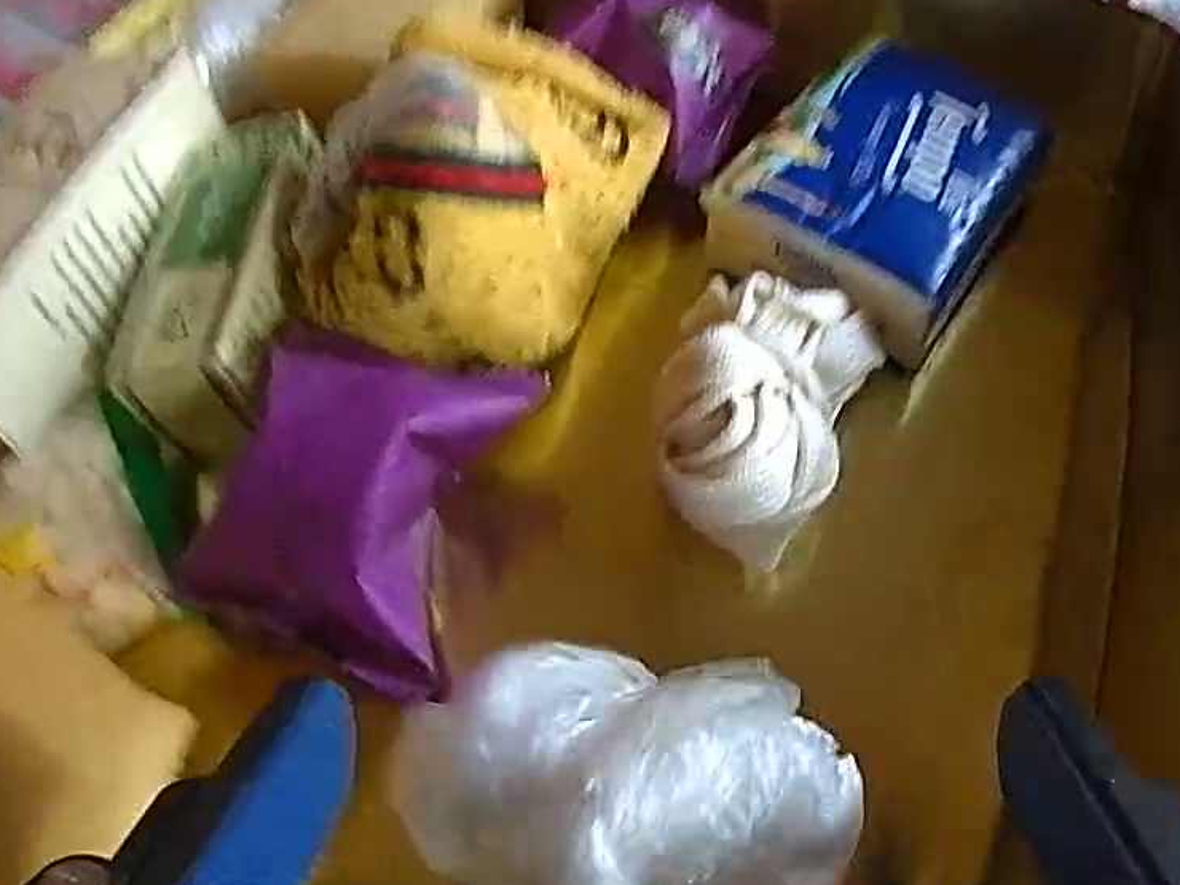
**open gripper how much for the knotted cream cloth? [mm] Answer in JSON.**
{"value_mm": 35}

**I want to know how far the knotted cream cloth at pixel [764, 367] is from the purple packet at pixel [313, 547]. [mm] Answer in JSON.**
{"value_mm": 82}

